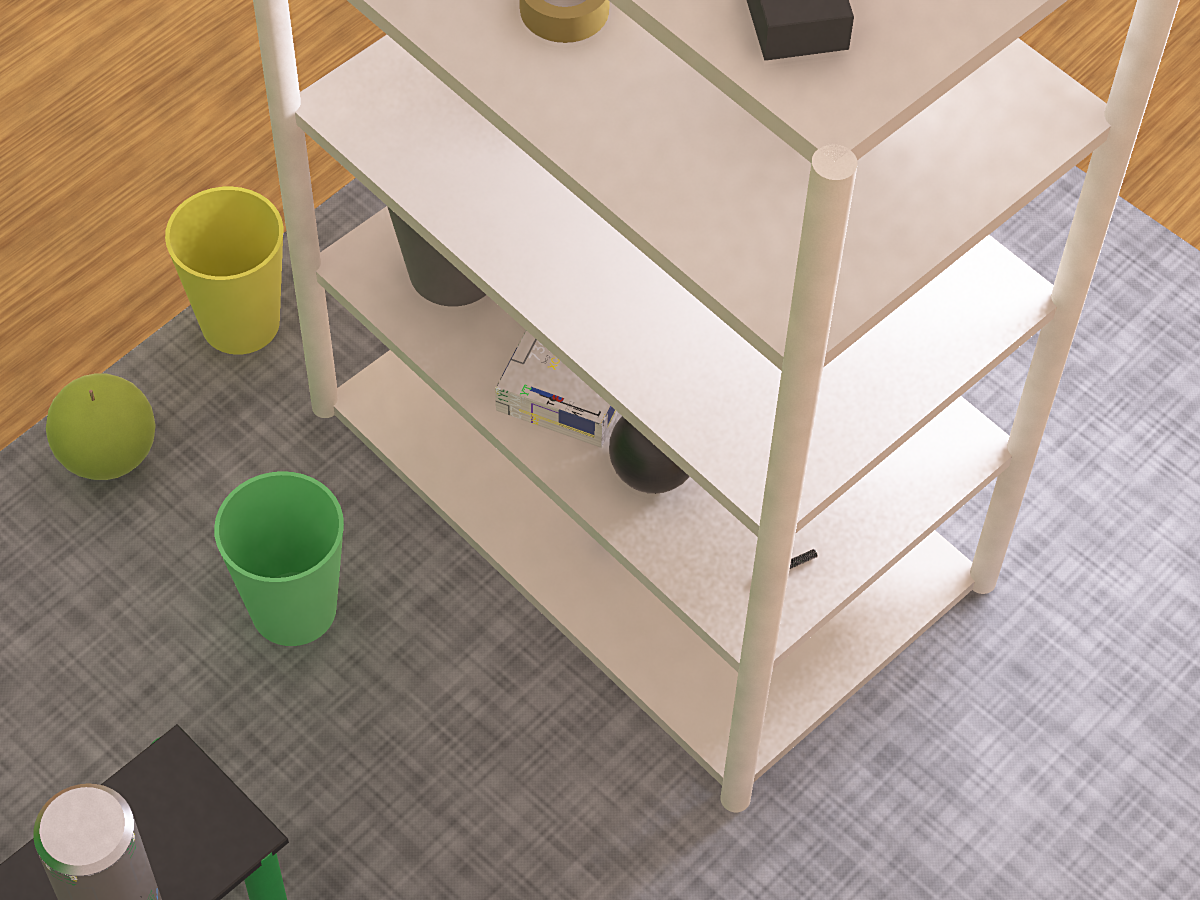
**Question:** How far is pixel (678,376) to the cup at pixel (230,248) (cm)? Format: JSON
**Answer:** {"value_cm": 52}

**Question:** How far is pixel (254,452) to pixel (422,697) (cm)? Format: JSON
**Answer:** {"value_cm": 23}

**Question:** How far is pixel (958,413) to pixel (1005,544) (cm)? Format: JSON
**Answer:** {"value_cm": 12}

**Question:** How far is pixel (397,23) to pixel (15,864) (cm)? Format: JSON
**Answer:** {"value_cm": 54}

